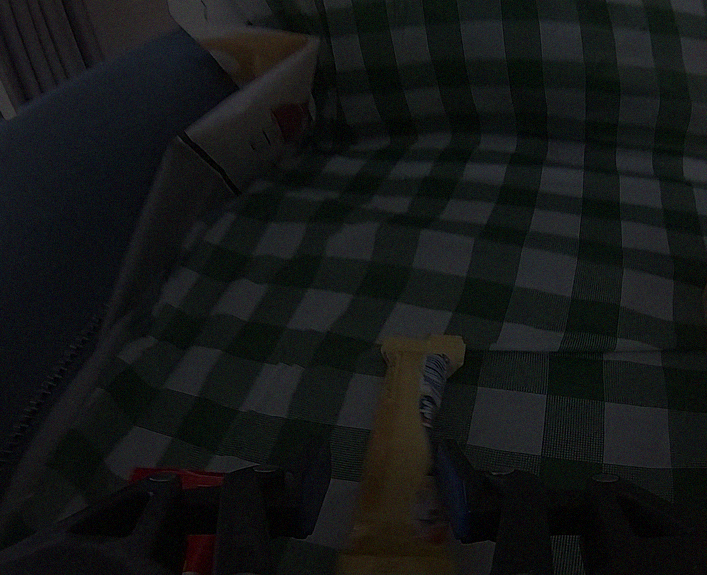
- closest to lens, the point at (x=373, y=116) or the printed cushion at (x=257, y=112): the printed cushion at (x=257, y=112)
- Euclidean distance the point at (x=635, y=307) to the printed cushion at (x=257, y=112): 0.281 m
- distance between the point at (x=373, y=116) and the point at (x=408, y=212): 0.138 m
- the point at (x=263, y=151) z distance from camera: 0.387 m
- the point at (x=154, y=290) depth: 0.305 m
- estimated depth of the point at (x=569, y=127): 0.352 m
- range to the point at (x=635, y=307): 0.223 m
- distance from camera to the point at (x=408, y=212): 0.331 m
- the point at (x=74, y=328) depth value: 0.250 m
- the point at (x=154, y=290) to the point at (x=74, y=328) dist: 0.068 m
